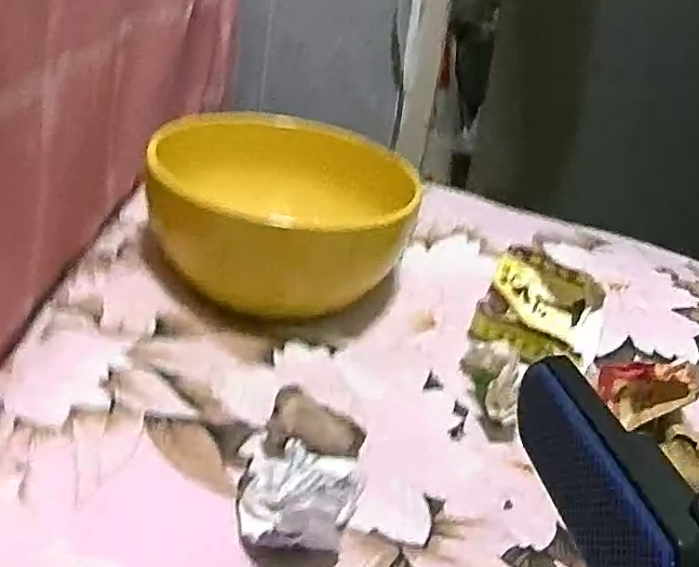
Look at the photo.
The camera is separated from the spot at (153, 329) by 26.8 centimeters.
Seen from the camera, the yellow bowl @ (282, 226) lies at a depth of 26.3 centimeters.
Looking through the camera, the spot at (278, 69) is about 71.3 centimeters away.
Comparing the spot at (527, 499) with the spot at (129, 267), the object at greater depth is the spot at (129, 267).
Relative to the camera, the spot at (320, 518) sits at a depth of 18.7 centimeters.
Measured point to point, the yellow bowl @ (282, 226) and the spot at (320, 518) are 12.1 centimeters apart.
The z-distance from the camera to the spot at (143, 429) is 21.7 centimeters.
